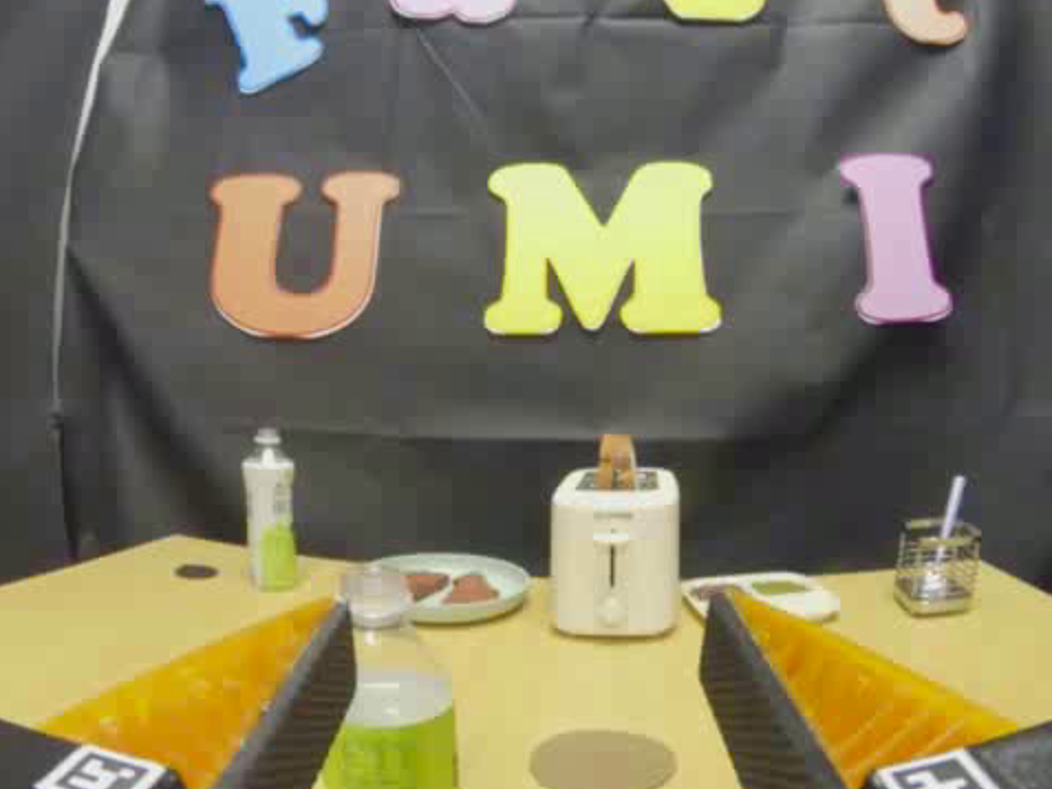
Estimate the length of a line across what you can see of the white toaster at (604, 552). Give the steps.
True size ≈ 11.7 cm
Opposite edges: (550, 552), (678, 552)
Apparent size = 678 - 550 = 128 px
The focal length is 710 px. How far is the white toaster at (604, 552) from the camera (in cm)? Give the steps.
Depth = focal length × true size / apparent size = 710 × 11.7 / 128 = 64.9 cm
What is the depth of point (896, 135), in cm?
94.5
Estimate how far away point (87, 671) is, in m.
0.40
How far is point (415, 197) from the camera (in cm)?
99.4
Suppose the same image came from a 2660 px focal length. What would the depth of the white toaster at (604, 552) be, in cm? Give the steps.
Depth = focal length × true size / apparent size = 2660 × 11.7 / 128 = 243.1 cm
